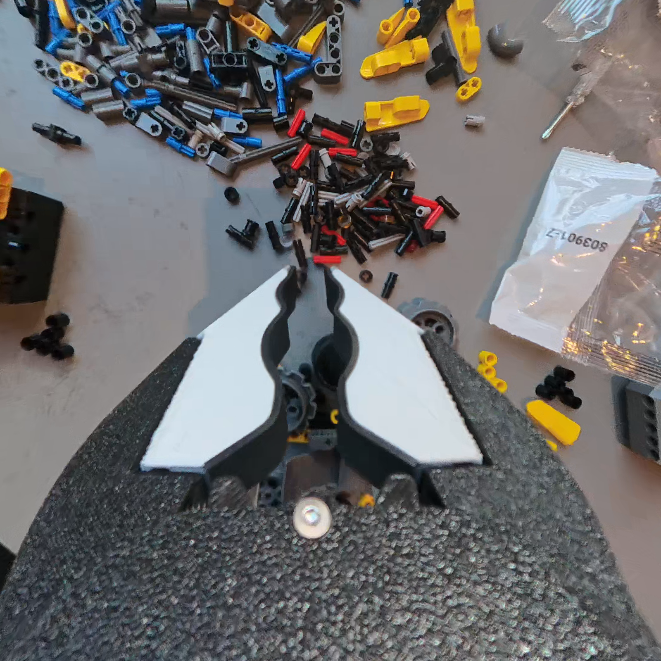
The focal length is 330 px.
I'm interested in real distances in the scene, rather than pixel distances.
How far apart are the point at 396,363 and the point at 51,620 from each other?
74 millimetres

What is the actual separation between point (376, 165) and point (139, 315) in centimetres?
16.1

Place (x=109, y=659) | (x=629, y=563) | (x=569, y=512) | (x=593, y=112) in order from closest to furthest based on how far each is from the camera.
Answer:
(x=109, y=659), (x=569, y=512), (x=593, y=112), (x=629, y=563)

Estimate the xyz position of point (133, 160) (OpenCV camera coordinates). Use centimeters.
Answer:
(-11.1, -9.6, 17.3)

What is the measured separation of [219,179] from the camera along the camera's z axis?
18.0 centimetres

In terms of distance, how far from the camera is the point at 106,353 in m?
0.187

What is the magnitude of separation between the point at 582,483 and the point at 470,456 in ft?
0.745

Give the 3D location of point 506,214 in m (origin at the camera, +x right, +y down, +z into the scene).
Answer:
(0.106, -0.072, 0.202)

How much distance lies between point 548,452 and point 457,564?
3.3cm

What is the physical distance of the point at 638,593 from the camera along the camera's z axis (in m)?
0.251

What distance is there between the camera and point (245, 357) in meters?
0.088

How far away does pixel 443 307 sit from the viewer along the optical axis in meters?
0.196

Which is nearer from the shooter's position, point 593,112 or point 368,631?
point 368,631

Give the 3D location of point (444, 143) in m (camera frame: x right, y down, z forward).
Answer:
(0.066, -0.112, 0.192)

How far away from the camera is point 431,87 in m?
0.187

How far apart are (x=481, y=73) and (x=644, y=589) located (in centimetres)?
35.2

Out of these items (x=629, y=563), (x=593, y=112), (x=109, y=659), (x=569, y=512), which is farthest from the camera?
(x=629, y=563)

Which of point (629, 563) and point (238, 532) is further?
point (629, 563)

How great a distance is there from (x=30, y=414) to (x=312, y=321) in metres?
0.170

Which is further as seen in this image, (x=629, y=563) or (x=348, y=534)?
(x=629, y=563)

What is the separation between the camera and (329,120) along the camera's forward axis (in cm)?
17.8

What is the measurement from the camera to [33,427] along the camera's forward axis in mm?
188

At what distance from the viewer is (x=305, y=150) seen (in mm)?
179
